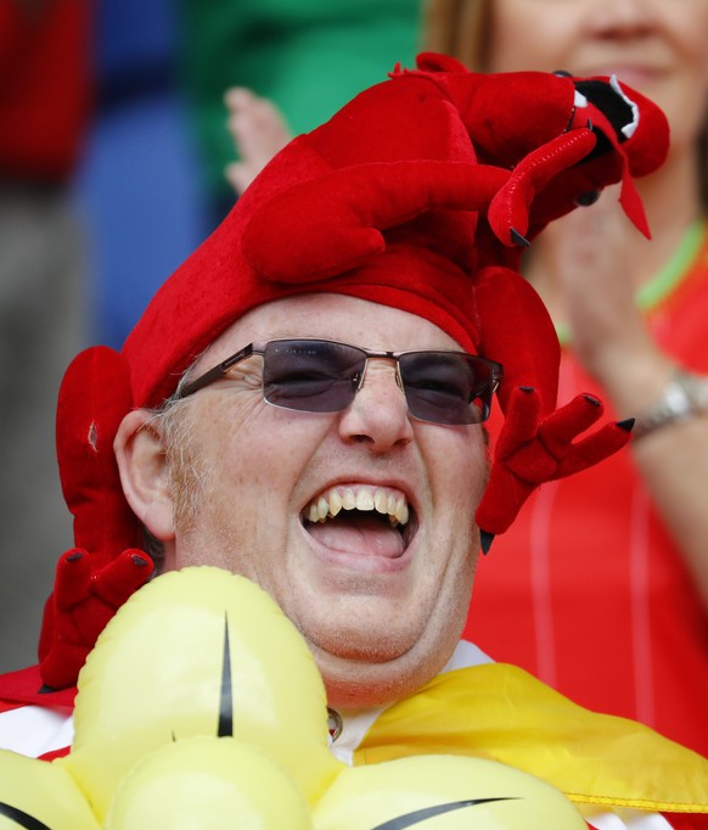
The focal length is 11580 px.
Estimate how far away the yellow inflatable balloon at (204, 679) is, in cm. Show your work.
Edge pixels: (65, 766), (342, 766)
Real size: about 13.9 cm
Size in the image = 342 - 65 = 277 px
Distance = focal length * real size / size in the image = 11580 * 13.9 / 277 = 581.1 cm
